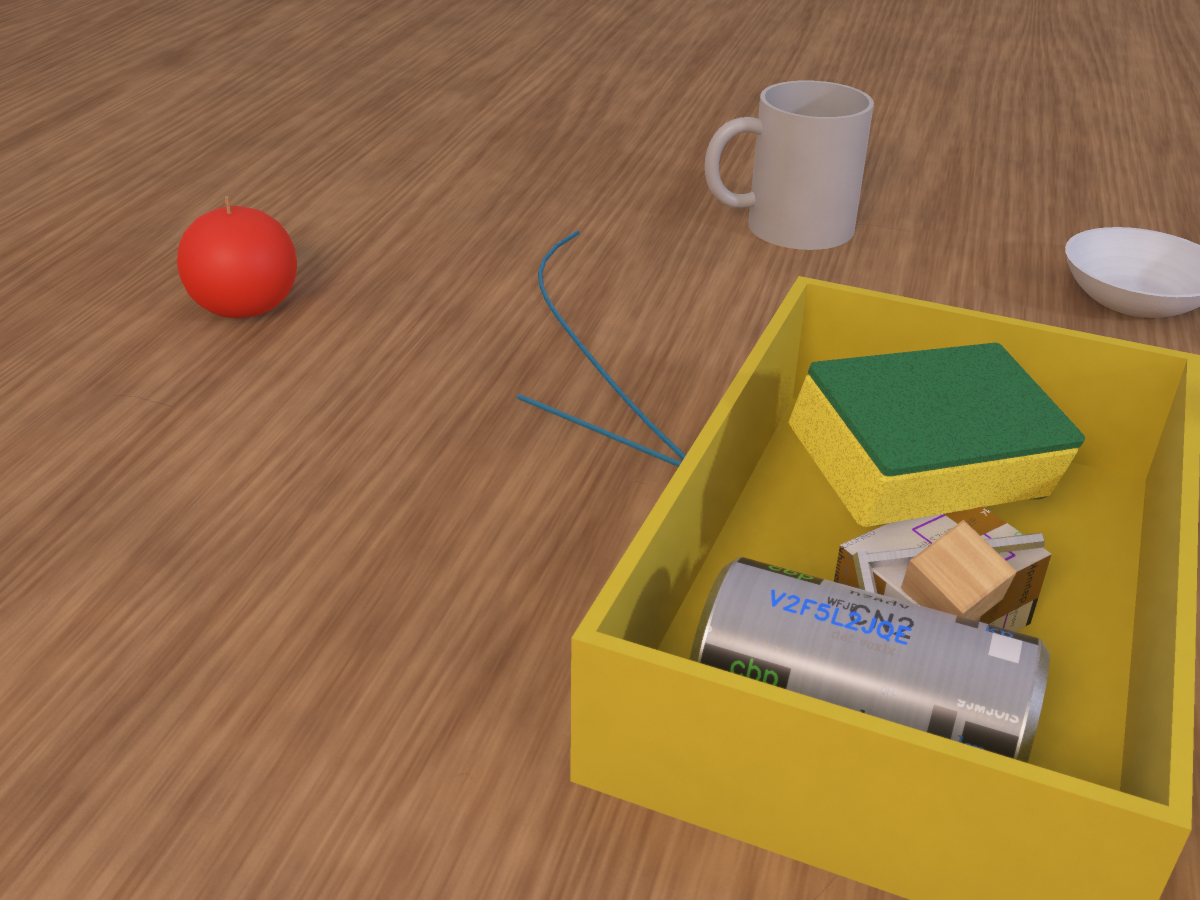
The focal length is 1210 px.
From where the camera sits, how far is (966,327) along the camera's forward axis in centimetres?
61.9

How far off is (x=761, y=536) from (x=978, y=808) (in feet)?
0.693

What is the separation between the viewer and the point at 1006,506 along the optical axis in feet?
1.980

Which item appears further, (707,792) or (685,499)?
(685,499)

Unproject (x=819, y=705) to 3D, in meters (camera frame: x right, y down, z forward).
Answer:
(0.072, 0.083, 0.396)

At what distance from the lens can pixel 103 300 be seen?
0.767 metres

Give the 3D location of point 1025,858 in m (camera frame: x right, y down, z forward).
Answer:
(0.137, 0.132, 0.391)

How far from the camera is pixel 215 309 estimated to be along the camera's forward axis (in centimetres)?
72.8

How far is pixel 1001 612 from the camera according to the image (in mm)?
512

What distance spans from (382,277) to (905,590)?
0.444 meters

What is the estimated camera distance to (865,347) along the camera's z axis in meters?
0.647

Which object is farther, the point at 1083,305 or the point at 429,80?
the point at 429,80

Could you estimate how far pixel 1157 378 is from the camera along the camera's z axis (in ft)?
1.948

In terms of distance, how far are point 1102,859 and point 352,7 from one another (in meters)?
1.192

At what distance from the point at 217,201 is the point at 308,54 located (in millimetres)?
349

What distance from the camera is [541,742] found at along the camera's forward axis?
47.8cm

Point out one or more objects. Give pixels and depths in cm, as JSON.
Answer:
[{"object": "can", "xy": [876, 655], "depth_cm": 42.9}]

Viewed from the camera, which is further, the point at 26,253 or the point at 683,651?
the point at 26,253
